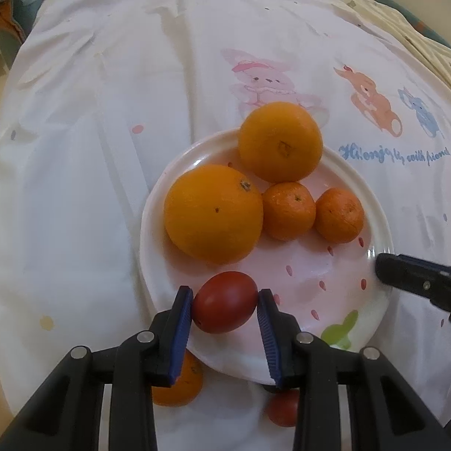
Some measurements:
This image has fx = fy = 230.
> What's the red tomato seen at [225, 302]'s width in meters?
0.038
> Estimate depth: the plate seen at [324, 284]. Answer in meters.
0.169
> Could you tell me the width of the orange seen at [213, 214] in meters?
0.059
> Along the viewing direction, how far away is the orange seen at [213, 214] in meters?
0.119
> From the camera, how far is the red tomato seen at [225, 302] in meters?
0.107
